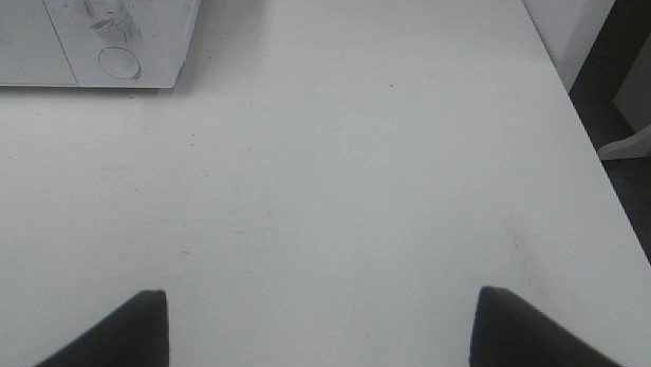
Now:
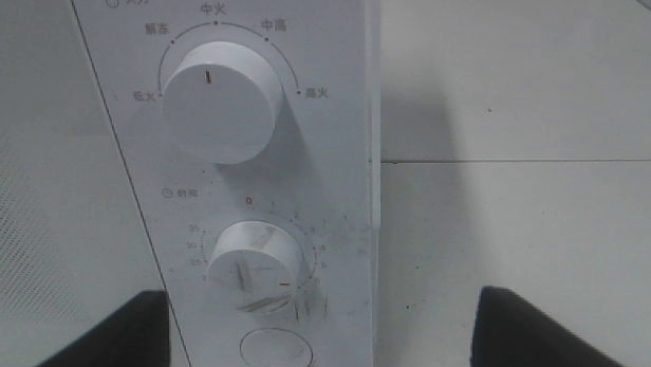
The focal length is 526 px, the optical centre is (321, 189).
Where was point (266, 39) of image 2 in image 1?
out of view
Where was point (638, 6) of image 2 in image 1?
out of view
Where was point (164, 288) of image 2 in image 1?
[51, 22]
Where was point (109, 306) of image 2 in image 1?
[21, 34]
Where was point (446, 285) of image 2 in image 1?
[236, 47]
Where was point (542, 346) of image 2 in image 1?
on the gripper
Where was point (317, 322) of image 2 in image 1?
[137, 42]
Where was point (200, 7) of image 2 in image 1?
out of view
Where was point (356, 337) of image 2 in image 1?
[160, 53]
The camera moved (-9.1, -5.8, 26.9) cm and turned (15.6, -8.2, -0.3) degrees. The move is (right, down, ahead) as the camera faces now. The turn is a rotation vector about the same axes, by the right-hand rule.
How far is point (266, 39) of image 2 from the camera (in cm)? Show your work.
Same point in image 1: out of view, so can't triangulate
Depth ≈ 16.9 cm
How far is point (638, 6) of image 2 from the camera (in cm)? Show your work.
Same point in image 1: out of view, so can't triangulate
Depth ≈ 82.2 cm
